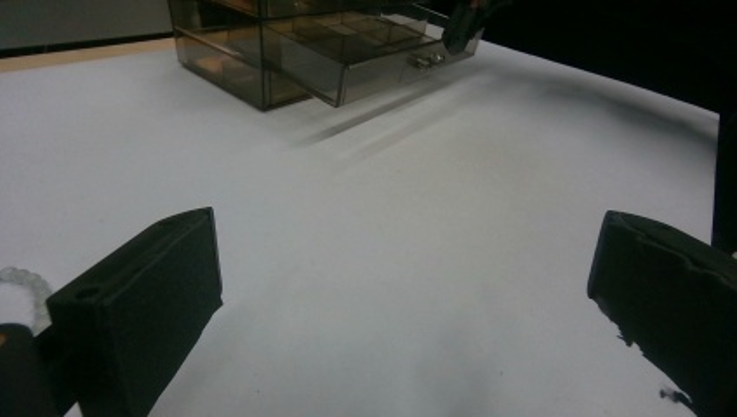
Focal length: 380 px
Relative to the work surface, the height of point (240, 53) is 0.04 meters.
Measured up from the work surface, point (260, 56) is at 0.05 meters.
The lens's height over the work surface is 0.14 meters.
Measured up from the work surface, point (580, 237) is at 0.00 meters.
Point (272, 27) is 0.07 meters above the work surface.
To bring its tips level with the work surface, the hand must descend 0.07 meters.
